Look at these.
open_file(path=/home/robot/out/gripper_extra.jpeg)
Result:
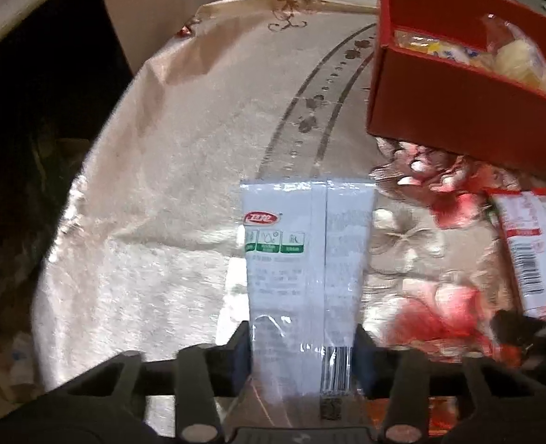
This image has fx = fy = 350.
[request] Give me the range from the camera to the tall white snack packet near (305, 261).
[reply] Around 14.6 cm
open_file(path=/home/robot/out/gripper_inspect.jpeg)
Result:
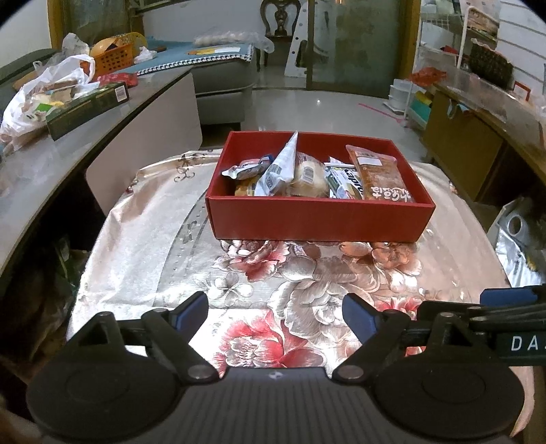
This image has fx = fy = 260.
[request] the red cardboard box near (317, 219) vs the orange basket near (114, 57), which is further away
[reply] The orange basket
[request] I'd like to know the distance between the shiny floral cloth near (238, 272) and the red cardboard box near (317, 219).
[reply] Around 11.2 cm
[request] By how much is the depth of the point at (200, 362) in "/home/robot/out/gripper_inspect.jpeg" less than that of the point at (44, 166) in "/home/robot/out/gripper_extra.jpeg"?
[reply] 19.7 cm
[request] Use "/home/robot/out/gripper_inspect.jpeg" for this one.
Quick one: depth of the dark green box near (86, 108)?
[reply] Around 35.3 cm
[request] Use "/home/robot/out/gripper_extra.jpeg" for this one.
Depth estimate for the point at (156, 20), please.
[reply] Around 26.3 cm
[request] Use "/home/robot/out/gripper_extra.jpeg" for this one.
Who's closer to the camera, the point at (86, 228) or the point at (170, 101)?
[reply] The point at (86, 228)
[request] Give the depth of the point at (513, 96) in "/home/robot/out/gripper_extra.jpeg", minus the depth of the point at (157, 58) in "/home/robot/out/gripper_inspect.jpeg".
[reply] -70.4 cm
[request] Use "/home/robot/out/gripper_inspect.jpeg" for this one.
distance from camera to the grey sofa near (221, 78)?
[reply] Around 77.9 cm
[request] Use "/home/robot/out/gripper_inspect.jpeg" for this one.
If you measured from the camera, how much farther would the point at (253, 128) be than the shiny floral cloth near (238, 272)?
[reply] Around 87.8 cm
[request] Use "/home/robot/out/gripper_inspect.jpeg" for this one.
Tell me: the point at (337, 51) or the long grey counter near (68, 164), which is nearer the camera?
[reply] The long grey counter near (68, 164)
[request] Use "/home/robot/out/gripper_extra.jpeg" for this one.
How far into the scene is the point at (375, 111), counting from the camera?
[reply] Around 20.3 cm
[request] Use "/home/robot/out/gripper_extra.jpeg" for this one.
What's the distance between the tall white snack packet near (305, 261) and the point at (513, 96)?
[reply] Around 15.4 cm
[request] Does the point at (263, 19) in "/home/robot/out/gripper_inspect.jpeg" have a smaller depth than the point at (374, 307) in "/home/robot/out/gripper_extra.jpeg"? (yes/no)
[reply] No
